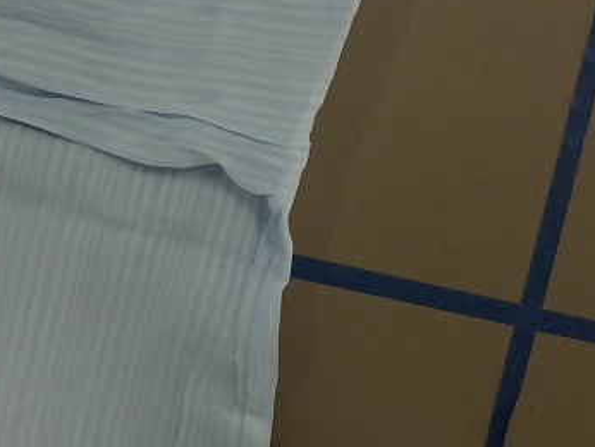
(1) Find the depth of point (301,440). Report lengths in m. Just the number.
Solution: 0.341
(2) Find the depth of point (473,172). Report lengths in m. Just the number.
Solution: 0.337
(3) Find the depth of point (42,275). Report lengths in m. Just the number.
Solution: 0.321
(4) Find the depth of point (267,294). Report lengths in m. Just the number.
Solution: 0.326
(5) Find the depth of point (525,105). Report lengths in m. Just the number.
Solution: 0.337
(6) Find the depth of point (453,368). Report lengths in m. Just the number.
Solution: 0.344
